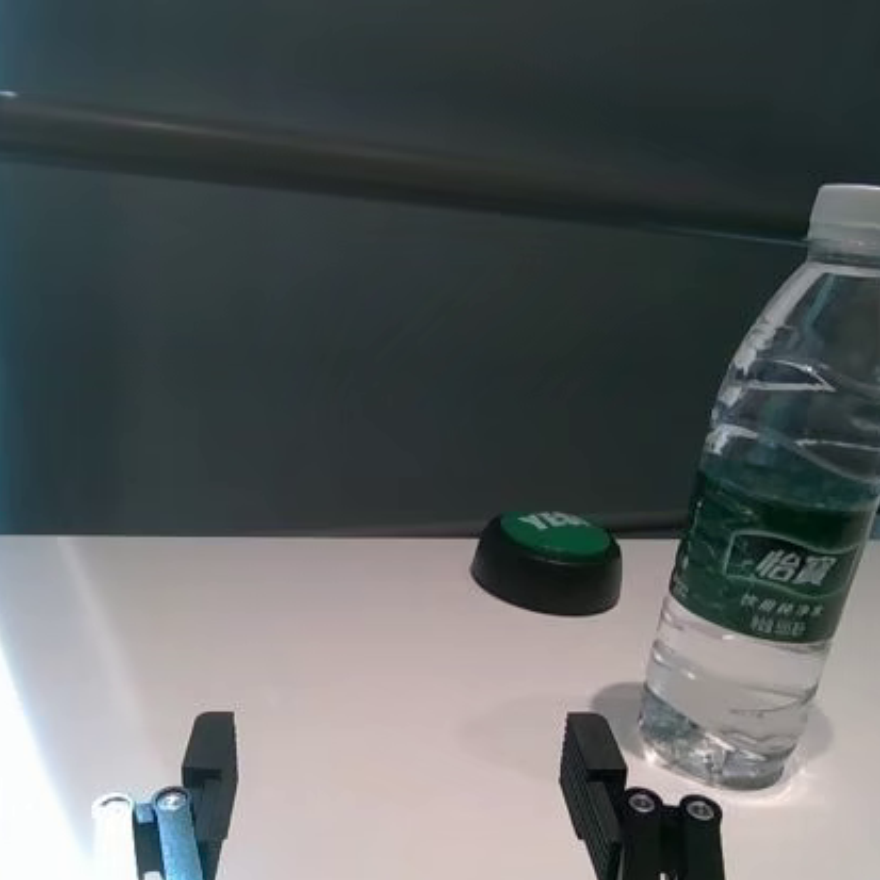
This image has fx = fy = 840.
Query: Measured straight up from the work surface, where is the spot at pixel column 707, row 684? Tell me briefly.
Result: It's 0.046 metres up.
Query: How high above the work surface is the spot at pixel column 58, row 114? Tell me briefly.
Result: It's 0.243 metres up.
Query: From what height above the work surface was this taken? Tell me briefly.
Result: The camera is at 0.209 metres.
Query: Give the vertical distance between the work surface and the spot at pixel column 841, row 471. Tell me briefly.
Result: Its height is 0.138 metres.
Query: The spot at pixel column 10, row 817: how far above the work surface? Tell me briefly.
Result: Its height is 0.000 metres.
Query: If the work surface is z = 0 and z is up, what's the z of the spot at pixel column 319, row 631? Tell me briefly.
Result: It's 0.000 metres up.
